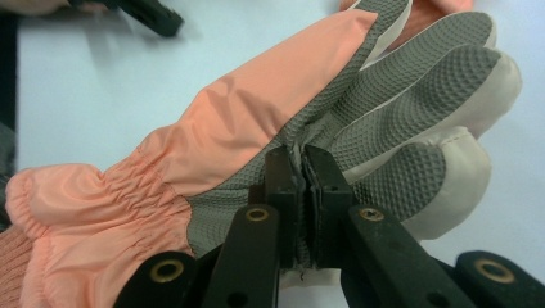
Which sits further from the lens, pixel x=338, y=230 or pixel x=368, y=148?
pixel x=368, y=148
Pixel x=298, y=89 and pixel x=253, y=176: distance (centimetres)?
4.4
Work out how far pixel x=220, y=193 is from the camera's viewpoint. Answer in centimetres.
14.1
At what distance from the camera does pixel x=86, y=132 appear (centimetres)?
19.4
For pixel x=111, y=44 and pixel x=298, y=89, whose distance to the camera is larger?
pixel x=111, y=44
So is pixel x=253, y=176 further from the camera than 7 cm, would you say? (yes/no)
yes
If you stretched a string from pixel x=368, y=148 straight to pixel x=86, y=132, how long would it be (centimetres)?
18.9
